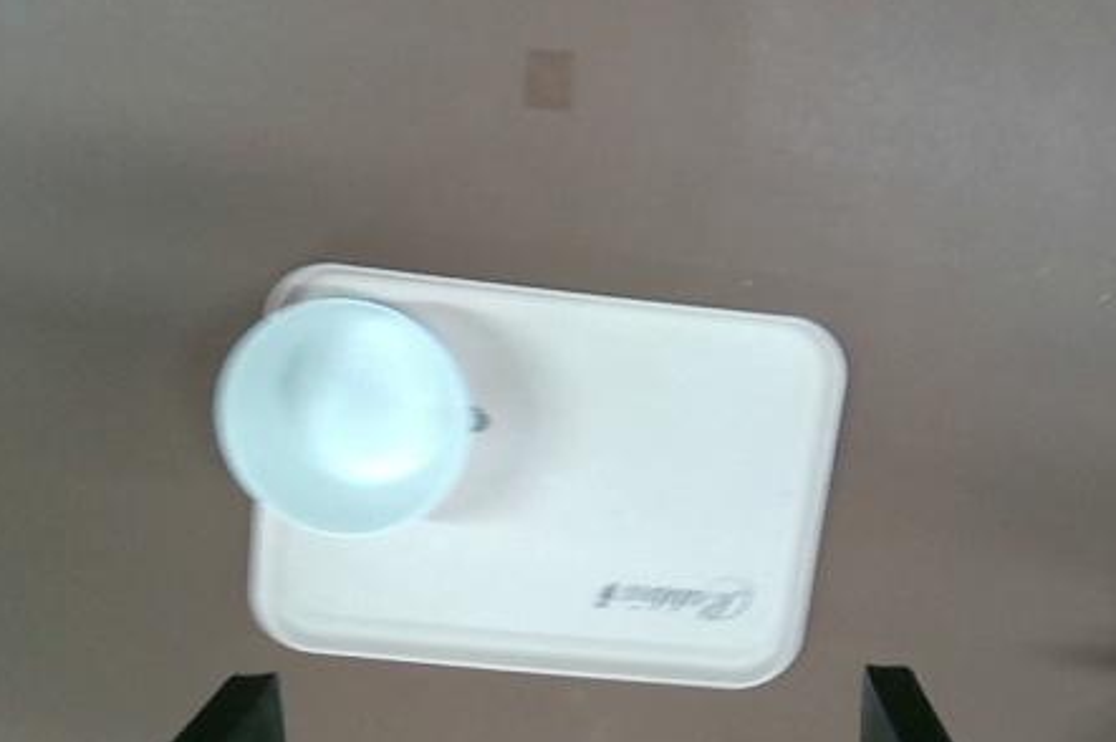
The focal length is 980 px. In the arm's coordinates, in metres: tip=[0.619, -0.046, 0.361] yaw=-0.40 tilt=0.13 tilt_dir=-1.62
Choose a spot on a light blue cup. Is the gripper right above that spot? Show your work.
Light blue cup: at (347, 415)
Spot straight below the gripper: (587, 292)
Offset right in the picture ≈ -0.128 m
Offset up in the picture ≈ -0.057 m
Picture right, in the arm's axes = (cos(yaw), sin(yaw)) = (cos(-0.40), sin(-0.40)) = (0.921, -0.389)
Picture up, in the arm's axes = (-sin(yaw), cos(yaw)) = (0.389, 0.921)
Move = offset right · picture right + offset up · picture up = -0.128 · (0.921, -0.389) + (-0.057) · (0.389, 0.921) = (-0.140, -0.003) m
Target = tip + move = (0.619, -0.046) + (-0.140, -0.003) = (0.479, -0.049) m
Length of the move = √((-0.140)² + (-0.003)²) = 0.140 m
Lined up (within 0.02 m)? 0.140 ≥ 0.02, so no
